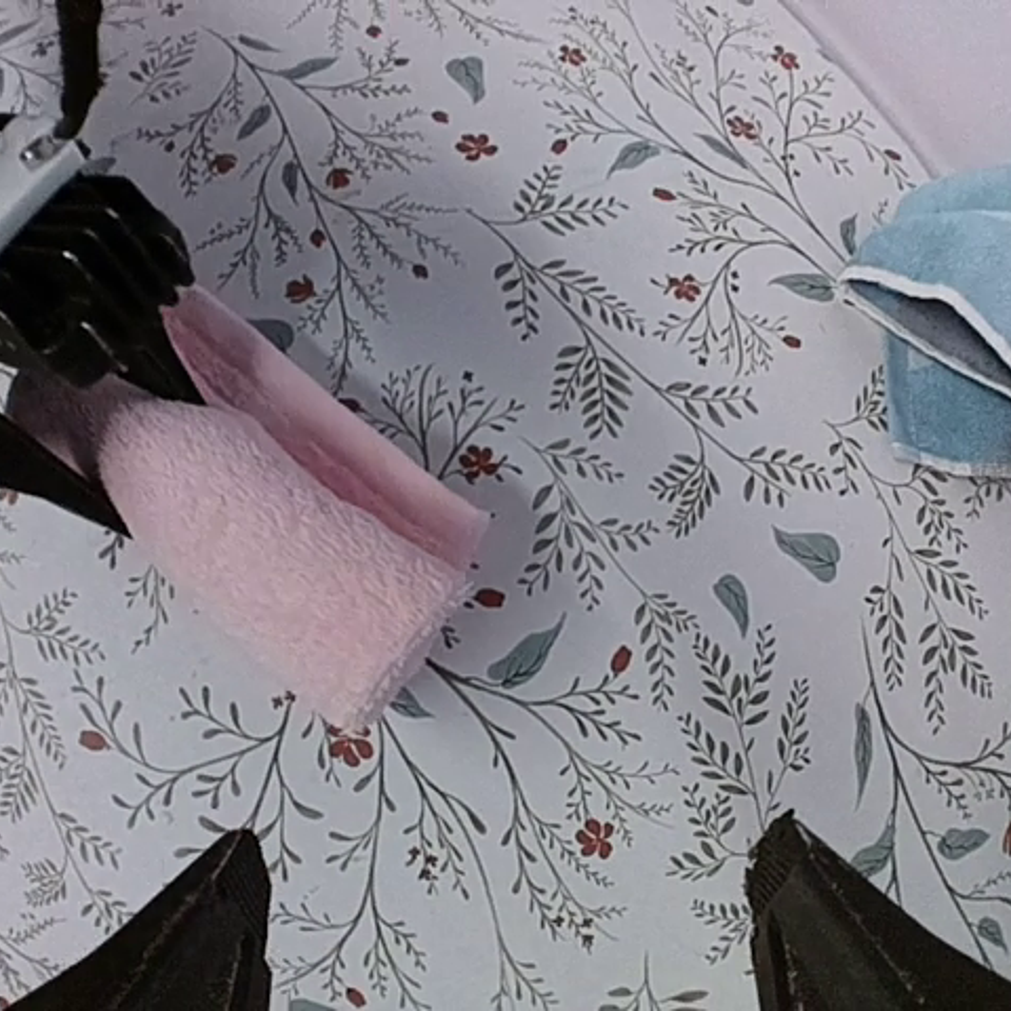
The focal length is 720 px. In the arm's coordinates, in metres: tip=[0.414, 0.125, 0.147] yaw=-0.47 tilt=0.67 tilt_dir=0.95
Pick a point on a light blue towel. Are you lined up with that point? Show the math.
Light blue towel: pixel (1007, 295)
Where the gripper would land, going straight down: (459, 752)
Gap right in the picture ≈ 0.213 m
Gap up in the picture ≈ 0.157 m
Picture right, in the arm's axes = (cos(yaw), sin(yaw)) = (cos(-0.47), sin(-0.47)) = (0.892, -0.453)
Picture up, in the arm's axes = (-sin(yaw), cos(yaw)) = (0.453, 0.892)
Move = gap right × picture right + gap up × picture up = 0.213 × (0.892, -0.453) + 0.157 × (0.453, 0.892) = (0.261, 0.044) m
Goal = tip + move = (0.414, 0.125) + (0.261, 0.044) = (0.675, 0.169) m
Length of the move = √(0.261² + 0.044²) = 0.265 m
Lined up (within 0.02 m)? 0.265 ≥ 0.02, so no
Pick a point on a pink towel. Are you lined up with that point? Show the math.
Pink towel: pixel (314, 542)
Where the gripper would land, going straight down: (459, 752)
Gap right in the picture ≈ -0.040 m
Gap up in the picture ≈ 0.061 m
Picture right, in the arm's axes = (cos(yaw), sin(yaw)) = (cos(-0.47), sin(-0.47)) = (0.892, -0.453)
Picture up, in the arm's axes = (-sin(yaw), cos(yaw)) = (0.453, 0.892)
Move = gap right × picture right + gap up × picture up = -0.040 × (0.892, -0.453) + 0.061 × (0.453, 0.892) = (-0.008, 0.073) m
Goal = tip + move = (0.414, 0.125) + (-0.008, 0.073) = (0.406, 0.198) m
Length of the move = √((-0.008)² + 0.073²) = 0.073 m
Lined up (within 0.02 m)? 0.073 ≥ 0.02, so no
